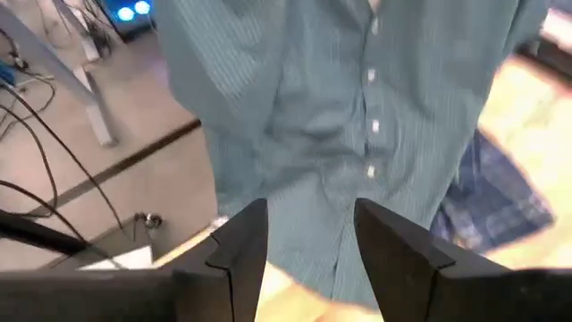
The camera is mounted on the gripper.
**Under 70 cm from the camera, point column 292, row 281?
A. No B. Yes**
B

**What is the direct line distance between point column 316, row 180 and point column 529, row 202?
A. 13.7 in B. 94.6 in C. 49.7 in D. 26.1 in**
A

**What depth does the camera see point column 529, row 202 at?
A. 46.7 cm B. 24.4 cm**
A

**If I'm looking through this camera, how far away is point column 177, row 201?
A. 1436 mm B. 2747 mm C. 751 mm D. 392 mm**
A

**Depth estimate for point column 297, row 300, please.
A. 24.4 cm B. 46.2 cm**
B

